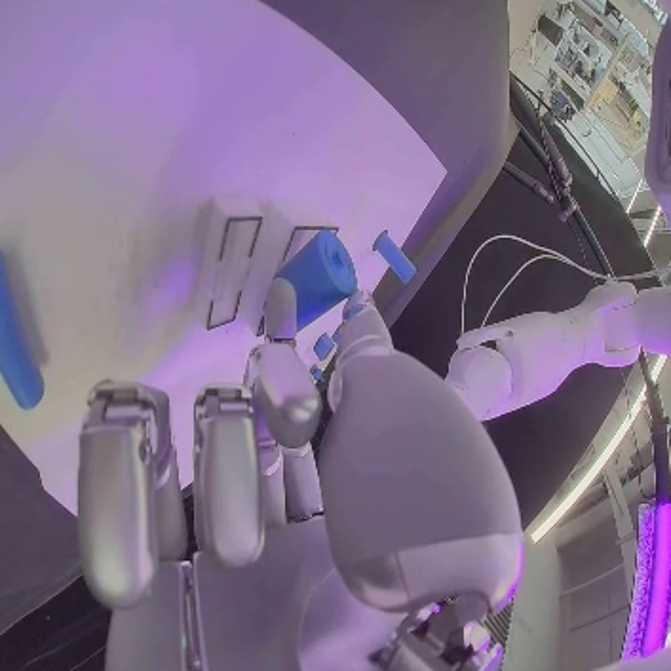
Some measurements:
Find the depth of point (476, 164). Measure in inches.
14.0
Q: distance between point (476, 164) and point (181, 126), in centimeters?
43.5
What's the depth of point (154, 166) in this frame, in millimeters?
70
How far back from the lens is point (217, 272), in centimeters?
11.2
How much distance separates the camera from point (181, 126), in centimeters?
6.9
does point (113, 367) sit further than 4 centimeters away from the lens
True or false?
true
